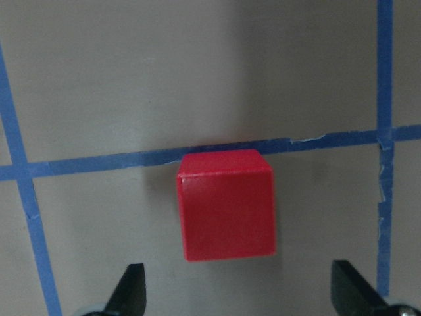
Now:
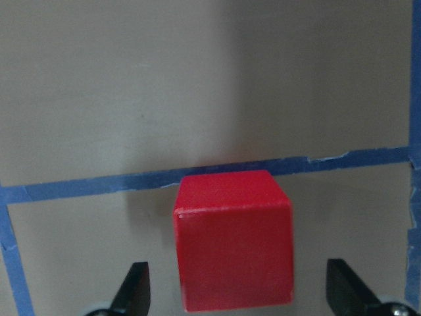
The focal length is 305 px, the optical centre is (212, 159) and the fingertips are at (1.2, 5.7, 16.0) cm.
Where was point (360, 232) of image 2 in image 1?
[336, 205]
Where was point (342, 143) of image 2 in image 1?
[320, 126]
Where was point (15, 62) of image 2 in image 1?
[42, 56]
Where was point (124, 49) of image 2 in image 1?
[134, 45]
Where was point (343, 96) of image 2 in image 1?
[319, 86]
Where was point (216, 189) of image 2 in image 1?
[212, 161]
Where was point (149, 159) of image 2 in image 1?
[155, 139]
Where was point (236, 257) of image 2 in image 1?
[227, 214]
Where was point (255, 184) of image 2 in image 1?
[244, 157]
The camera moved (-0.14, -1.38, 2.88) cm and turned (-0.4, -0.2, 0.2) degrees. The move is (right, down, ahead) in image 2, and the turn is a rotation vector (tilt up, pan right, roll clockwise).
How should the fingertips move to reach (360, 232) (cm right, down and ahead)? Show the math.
In image 1: (336, 205)
Lens distortion: small
Corrected for the turn = (336, 205) rotated by (0.4, 0.2, -0.2) degrees = (337, 202)
Shift in y = 202 - 232 = -30 px
Pixels from centre = 202 - 159 = 43 px
Depth = (focal length × move down - pixels from centre × move ahead) / shift = (305 × (-1.38) - 43 × 2.88) / (-30) = (-420.9 - 123.84) / (-30) = -544.74 / (-30) = 18.2 cm
Right of the camera = (x - centre x) × depth / focal length = (360 - 212) × 18.2 / 305 = 8.8 cm
Down from the camera = (y - centre y) × depth / focal length = (232 - 159) × 18.2 / 305 = 4.4 cm
Offset = (right, down, depth) - fingertips = (8.8, 4.4, 18.2) - (1.2, 5.7, 16.0) = (7.6, -1.3, 2.2) cm
Would the fingertips close on that exact spot? no
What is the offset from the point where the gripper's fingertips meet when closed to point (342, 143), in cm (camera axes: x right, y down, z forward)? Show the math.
In image 1: (320, 126)
Lens distortion: small
Corrected for the turn = (320, 126) rotated by (0.4, 0.2, -0.2) degrees = (321, 123)
Shift in x = 321 - 342 = -21 px
Pixels from centre = 321 - 212 = 109 px
Depth = (focal length × move right - pixels from centre × move ahead) / shift = (305 × (-0.14) - 109 × 2.88) / (-21) = (-42.7 - 313.92) / (-21) = -356.62 / (-21) = 17.0 cm
Right of the camera = (x - centre x) × depth / focal length = (342 - 212) × 17.0 / 305 = 7.2 cm
Down from the camera = (y - centre y) × depth / focal length = (143 - 159) × 17.0 / 305 = -0.9 cm
Offset = (right, down, depth) - fingertips = (7.2, -0.9, 17.0) - (1.2, 5.7, 16.0) = (6.0, -6.6, 1.0) cm
Would the fingertips close on that exact spot? no
